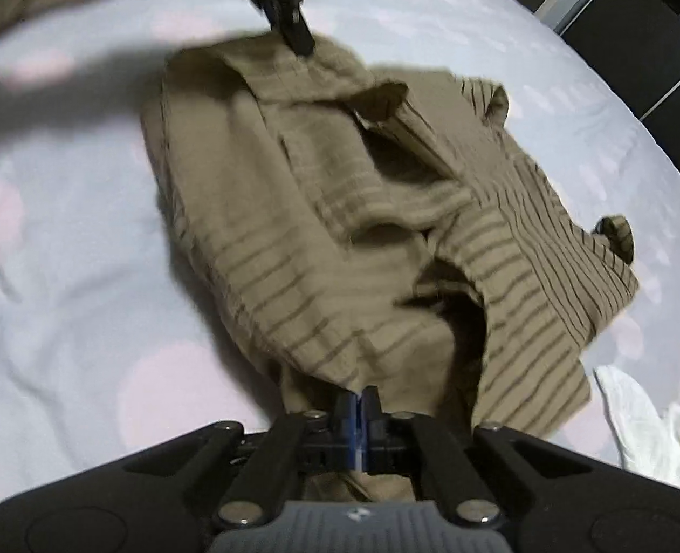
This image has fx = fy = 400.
1. Which object has the greater depth, the shirt @ (x=323, y=238) or the surface at (x=512, y=55)? Return JSON.
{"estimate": "surface at (x=512, y=55)"}
2. is the surface at (x=537, y=354) nearer to camera compared to the surface at (x=285, y=33)
Return JSON.
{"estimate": true}
3. Camera distance of the surface at (x=204, y=306) (mm)? Return JSON.
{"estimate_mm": 196}
4. Let me know the depth of the surface at (x=32, y=286). In mm, please. Return JSON.
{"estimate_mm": 163}
